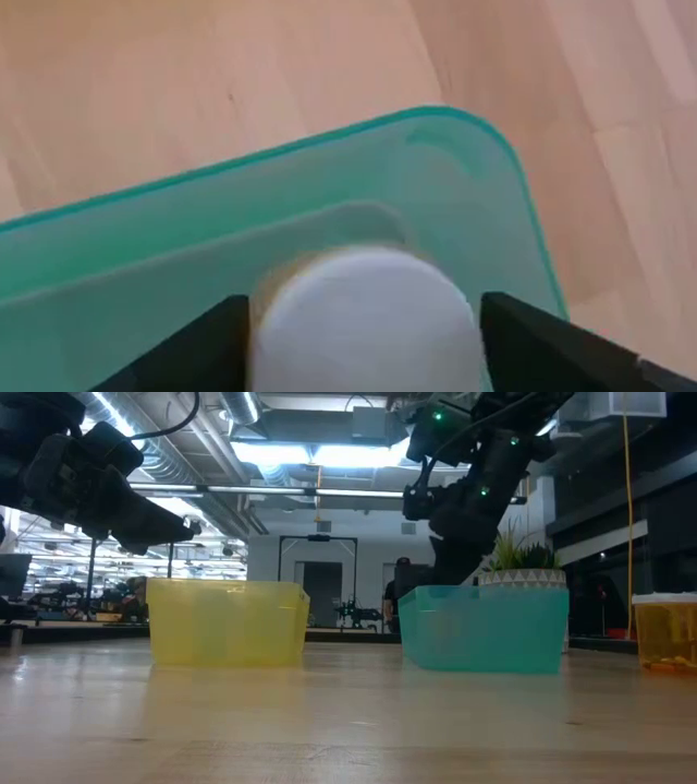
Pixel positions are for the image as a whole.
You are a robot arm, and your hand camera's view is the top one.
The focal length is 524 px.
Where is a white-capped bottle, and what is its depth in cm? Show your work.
Location: (363, 364)
Opposite edges: (247, 371), (483, 371)
Apparent size = 483 − 247 = 236 px
Actual size ≈ 4.3 cm
Depth = focal length × actual size ÷ apparent size = 524 × 4.3 ÷ 236 = 9.5 cm
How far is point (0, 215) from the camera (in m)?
0.159
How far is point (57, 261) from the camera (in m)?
0.159
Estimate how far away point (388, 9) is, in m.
0.178
